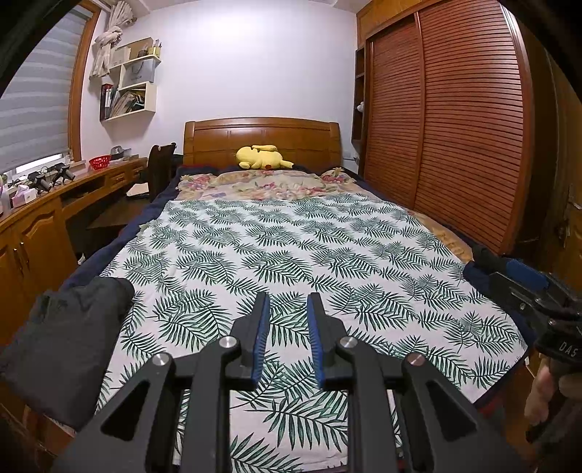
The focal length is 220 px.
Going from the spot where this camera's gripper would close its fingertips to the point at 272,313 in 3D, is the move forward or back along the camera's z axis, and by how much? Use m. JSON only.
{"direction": "forward", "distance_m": 0.329}

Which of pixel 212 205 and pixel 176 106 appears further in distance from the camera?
pixel 176 106

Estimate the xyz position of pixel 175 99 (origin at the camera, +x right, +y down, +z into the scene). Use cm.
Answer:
(-106.4, -134.5, 158.7)

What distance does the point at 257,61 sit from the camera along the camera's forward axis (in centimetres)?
157.0

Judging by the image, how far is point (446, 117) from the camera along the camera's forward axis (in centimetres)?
78.3

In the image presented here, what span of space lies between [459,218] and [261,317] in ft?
3.672

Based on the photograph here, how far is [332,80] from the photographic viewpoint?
5.725ft

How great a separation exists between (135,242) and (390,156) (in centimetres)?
158.3

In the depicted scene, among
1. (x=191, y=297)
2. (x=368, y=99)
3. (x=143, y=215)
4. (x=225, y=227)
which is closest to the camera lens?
(x=191, y=297)

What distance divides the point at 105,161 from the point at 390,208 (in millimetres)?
2100

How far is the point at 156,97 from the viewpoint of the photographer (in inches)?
59.95

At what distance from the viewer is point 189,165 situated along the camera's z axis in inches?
69.56

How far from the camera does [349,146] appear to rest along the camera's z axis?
209.3cm

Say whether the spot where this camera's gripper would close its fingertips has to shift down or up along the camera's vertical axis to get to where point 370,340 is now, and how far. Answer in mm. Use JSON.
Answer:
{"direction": "down", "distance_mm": 157}

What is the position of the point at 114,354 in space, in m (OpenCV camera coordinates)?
(-0.321, 0.208, 0.276)

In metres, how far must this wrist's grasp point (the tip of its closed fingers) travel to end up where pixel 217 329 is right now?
0.335

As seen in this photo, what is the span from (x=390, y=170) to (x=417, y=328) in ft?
4.241

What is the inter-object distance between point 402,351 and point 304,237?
1.730ft

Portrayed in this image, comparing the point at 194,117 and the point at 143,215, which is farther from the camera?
the point at 194,117

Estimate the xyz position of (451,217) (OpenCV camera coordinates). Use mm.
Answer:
(807, -125, 889)

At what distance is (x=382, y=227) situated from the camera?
2.772ft

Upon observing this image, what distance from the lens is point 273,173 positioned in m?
1.660

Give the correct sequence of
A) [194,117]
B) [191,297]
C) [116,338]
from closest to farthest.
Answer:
1. [116,338]
2. [191,297]
3. [194,117]

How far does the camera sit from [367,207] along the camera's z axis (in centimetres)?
100.1

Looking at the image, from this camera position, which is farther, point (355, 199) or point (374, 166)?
point (374, 166)

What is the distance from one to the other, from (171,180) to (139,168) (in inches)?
20.82

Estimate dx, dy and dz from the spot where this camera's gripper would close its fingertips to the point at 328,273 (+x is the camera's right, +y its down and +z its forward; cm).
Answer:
(11.0, 5.3, 47.7)
